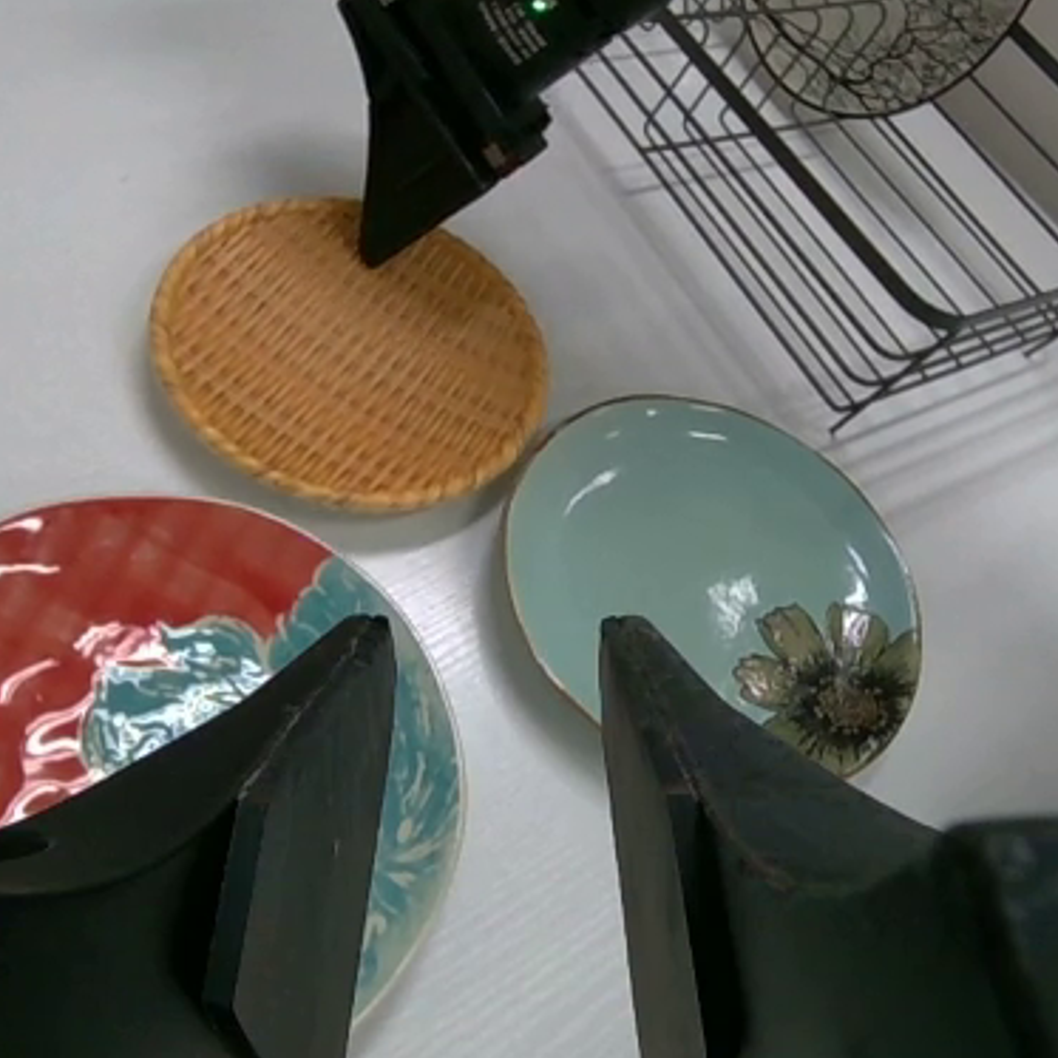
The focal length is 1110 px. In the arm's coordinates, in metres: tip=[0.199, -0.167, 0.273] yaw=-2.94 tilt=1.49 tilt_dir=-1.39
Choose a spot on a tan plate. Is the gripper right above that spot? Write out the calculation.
Tan plate: pixel (370, 390)
Going straight down, the gripper lands at: (283, 1007)
Offset right in the image ≈ 0.006 m
Offset up in the image ≈ 0.256 m
Image right, in the arm's axes = (cos(yaw), sin(yaw)) = (cos(-2.94), sin(-2.94)) = (-0.980, -0.200)
Image up, in the arm's axes = (-sin(yaw), cos(yaw)) = (0.200, -0.980)
Move = offset right × image right + offset up × image up = 0.006 × (-0.980, -0.200) + 0.256 × (0.200, -0.980) = (0.045, -0.252) m
New position = tip + move = (0.199, -0.167) + (0.045, -0.252) = (0.244, -0.419) m
Distance to move = √(0.045² + (-0.252)²) = 0.256 m
Lined up (within 0.02 m)? 0.256 ≥ 0.02, so no
